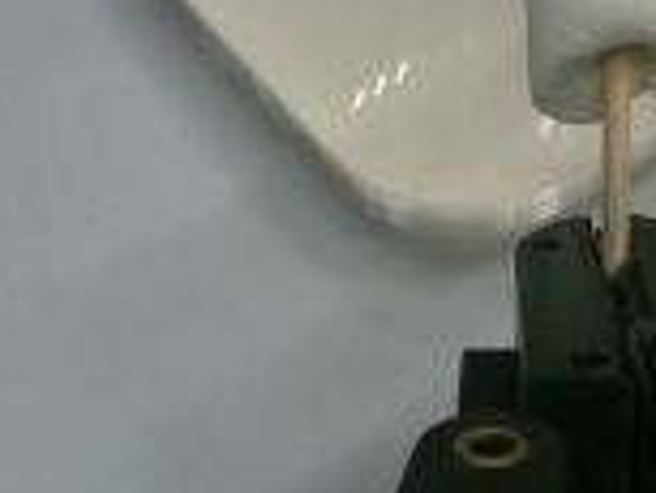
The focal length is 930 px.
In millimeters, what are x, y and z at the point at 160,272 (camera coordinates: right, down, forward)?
(-32, 5, 194)

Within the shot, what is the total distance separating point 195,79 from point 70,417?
0.286 ft

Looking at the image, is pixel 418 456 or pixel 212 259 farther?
pixel 212 259

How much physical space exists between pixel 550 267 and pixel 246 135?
0.127 m

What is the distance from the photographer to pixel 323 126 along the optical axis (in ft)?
0.692

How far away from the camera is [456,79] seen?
0.215 meters

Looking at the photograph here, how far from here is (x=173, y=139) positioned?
21.7cm

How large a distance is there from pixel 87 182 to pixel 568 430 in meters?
0.155

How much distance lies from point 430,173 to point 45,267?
7.9 cm

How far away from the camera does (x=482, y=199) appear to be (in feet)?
0.629

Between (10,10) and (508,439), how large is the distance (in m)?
0.214

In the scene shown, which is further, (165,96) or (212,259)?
(165,96)

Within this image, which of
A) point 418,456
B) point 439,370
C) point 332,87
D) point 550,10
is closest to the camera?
point 418,456

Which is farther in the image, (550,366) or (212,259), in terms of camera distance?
(212,259)

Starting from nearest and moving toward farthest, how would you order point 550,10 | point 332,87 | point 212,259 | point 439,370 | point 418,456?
point 418,456 < point 550,10 < point 439,370 < point 212,259 < point 332,87

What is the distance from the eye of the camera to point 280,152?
0.210 m

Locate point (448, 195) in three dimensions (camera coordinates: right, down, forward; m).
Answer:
(0.025, -0.011, 0.194)

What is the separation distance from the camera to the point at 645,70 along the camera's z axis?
12.1 cm

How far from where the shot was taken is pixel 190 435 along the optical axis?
0.561 feet

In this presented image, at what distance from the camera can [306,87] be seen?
0.219m

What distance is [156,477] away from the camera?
167 mm

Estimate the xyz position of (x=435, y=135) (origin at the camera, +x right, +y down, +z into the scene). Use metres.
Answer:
(0.024, -0.025, 0.205)

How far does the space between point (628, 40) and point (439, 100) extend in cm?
9.8
